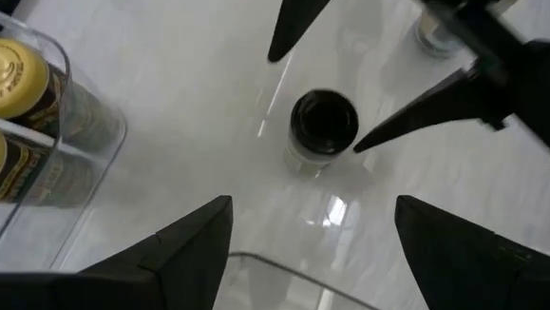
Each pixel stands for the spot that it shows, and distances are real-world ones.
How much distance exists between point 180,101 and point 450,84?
0.804ft

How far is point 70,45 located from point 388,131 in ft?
1.072

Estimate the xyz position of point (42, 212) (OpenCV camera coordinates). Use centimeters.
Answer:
(-21.0, 5.2, 28.4)

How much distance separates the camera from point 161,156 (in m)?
0.297

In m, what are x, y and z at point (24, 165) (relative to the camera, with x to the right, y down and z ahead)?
(-0.162, 0.007, 0.203)

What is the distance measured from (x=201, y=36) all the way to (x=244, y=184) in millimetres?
162

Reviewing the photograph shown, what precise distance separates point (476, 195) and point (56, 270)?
1.295 ft

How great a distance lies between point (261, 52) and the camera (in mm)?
321

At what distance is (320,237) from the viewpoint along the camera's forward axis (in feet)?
0.929

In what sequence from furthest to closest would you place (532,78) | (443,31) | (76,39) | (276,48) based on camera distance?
(76,39)
(443,31)
(276,48)
(532,78)

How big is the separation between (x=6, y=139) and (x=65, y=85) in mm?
50

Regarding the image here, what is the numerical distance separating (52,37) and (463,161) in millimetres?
436

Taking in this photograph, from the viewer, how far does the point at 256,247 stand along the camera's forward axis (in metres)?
0.281

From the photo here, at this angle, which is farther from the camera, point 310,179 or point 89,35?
point 89,35

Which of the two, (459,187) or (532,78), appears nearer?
(532,78)

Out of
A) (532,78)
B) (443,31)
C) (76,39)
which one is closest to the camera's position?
(532,78)

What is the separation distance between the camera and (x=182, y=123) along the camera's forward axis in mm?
304

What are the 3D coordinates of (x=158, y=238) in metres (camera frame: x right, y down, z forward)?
(-0.028, 0.020, 0.074)

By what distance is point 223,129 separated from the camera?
0.996ft

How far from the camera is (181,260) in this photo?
6.8 centimetres

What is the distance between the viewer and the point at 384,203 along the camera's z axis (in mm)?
290

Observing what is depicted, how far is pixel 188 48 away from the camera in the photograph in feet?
1.053

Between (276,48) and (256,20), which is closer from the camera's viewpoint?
(276,48)
